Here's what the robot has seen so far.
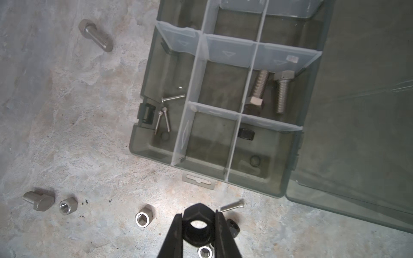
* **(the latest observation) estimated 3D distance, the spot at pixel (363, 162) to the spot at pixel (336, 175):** 0.037 metres
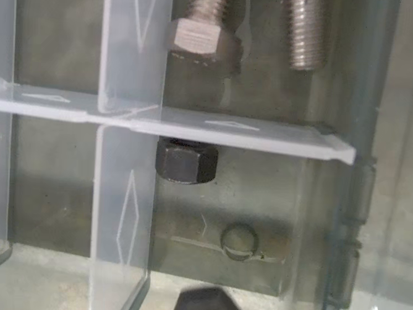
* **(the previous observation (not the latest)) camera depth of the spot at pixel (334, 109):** 0.196 metres
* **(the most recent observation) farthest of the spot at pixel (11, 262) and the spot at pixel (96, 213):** the spot at pixel (11, 262)
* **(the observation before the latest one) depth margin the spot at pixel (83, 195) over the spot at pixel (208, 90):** 0.039 metres
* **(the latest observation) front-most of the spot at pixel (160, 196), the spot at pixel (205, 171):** the spot at pixel (205, 171)
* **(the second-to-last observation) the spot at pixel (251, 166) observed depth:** 0.214 metres
